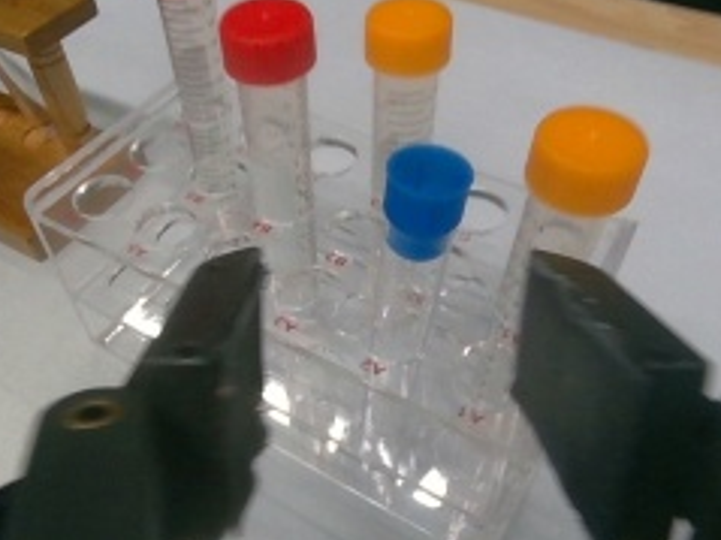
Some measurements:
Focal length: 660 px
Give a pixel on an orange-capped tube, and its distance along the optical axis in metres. (586, 170), 0.119 m
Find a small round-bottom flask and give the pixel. not visible
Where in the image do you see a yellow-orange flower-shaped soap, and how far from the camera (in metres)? yellow-orange flower-shaped soap not visible
